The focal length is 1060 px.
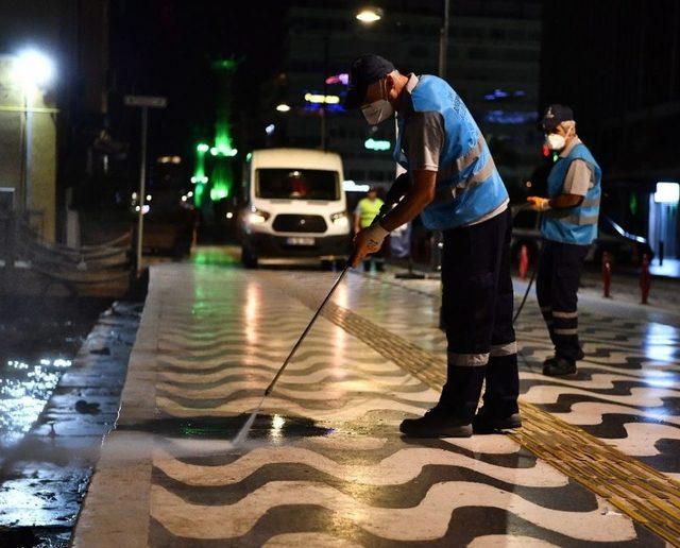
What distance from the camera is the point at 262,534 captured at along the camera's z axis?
3.46 m

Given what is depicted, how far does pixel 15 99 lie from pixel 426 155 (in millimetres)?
20850

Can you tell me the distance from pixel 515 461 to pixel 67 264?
48.1 feet

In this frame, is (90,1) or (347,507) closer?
(347,507)

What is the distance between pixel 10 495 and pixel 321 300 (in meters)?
9.34

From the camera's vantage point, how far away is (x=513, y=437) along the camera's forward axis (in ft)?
16.6

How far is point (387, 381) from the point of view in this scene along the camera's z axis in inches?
272

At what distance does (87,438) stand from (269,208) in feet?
54.2

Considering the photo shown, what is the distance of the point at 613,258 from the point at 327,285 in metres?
15.6

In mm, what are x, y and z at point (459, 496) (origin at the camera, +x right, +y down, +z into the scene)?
(449, 837, 3973)

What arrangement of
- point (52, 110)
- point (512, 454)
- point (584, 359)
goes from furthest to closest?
point (52, 110) → point (584, 359) → point (512, 454)

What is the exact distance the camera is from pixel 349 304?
13500 millimetres

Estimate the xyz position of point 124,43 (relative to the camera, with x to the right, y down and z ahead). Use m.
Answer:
(-9.13, -9.81, 44.84)

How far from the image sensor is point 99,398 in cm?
799

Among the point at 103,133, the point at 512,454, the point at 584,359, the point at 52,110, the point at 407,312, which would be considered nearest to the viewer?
the point at 512,454

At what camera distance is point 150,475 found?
4113 mm

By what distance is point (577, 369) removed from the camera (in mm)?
7656

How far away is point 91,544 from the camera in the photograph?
3.26m

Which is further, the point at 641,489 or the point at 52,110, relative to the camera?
the point at 52,110

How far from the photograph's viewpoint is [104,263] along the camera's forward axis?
64.3 feet

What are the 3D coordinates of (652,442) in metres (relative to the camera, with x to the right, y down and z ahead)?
(1.51, 0.81, 5.09)

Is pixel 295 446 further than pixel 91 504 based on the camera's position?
Yes

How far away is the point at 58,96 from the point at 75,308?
10.2 m
